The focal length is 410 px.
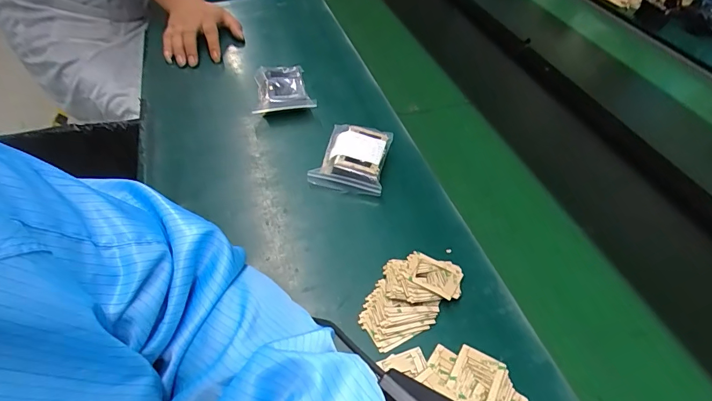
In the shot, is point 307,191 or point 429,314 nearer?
point 429,314

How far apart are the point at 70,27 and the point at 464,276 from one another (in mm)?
1168

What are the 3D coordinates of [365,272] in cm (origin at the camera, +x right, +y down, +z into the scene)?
(1.0, 7.4, 42.0)

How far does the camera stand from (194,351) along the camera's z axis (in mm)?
276

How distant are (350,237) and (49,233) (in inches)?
11.24

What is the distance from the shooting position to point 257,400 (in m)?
0.227

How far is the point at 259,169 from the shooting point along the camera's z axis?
1.709ft

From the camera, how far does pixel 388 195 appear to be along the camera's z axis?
488 millimetres

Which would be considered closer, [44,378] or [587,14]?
[44,378]

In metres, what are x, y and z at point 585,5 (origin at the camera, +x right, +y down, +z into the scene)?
(0.548, -0.465, 0.971)

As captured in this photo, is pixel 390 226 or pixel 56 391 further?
pixel 390 226

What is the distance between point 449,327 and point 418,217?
0.132m

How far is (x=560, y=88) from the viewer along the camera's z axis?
0.684 meters

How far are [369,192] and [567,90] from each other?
42.7 centimetres

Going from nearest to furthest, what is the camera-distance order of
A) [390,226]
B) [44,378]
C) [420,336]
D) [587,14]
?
[44,378] → [420,336] → [390,226] → [587,14]

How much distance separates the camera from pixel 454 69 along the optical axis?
4.579ft

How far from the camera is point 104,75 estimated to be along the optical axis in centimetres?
102.1

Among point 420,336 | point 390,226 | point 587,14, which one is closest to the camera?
point 420,336

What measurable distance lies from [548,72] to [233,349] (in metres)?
0.669

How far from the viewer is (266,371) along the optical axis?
23.1 cm

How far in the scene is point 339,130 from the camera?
547 millimetres

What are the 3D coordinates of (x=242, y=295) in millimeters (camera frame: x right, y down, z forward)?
(-81, 69, 292)

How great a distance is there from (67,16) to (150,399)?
114.3 cm
